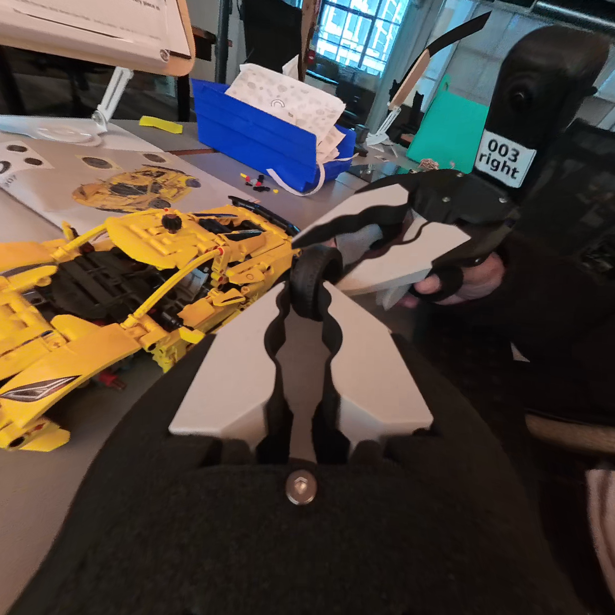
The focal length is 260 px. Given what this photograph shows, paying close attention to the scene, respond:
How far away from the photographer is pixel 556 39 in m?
0.130

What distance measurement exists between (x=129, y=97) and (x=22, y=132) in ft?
10.631

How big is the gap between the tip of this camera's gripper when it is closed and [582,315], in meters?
0.256

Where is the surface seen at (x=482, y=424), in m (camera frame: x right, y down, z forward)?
(0.044, 0.030, 0.065)

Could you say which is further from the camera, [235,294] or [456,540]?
[235,294]

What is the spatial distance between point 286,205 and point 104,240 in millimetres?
301

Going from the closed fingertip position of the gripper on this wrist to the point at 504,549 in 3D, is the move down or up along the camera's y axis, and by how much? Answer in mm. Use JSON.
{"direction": "down", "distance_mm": 54}

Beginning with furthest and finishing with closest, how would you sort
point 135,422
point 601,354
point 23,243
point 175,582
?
point 601,354, point 23,243, point 135,422, point 175,582

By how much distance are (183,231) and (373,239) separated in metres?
0.150

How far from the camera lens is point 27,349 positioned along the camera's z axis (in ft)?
0.427

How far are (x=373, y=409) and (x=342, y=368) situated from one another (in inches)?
0.63

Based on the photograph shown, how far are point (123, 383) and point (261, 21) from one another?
1.515m

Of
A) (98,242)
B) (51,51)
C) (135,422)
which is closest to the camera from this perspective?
(135,422)

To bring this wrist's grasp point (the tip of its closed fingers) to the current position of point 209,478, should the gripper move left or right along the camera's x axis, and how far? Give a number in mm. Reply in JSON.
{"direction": "left", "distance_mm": 19}

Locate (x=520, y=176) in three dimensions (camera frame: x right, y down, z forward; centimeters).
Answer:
(14.6, -9.0, 17.7)

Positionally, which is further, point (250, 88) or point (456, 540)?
point (250, 88)

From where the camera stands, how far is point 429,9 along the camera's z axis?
4816mm

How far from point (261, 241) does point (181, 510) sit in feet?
0.720

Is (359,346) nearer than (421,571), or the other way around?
(421,571)

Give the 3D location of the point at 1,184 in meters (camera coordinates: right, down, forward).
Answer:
(-0.302, -0.121, 0.254)

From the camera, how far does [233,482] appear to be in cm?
5.0

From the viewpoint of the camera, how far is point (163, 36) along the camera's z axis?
352 mm

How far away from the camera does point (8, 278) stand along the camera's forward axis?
0.154m

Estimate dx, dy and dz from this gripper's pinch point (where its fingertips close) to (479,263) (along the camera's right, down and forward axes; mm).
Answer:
(112, -15, 16)

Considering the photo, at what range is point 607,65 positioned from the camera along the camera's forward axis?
14.353ft

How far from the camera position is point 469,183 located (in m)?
0.200

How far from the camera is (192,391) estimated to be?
73 millimetres
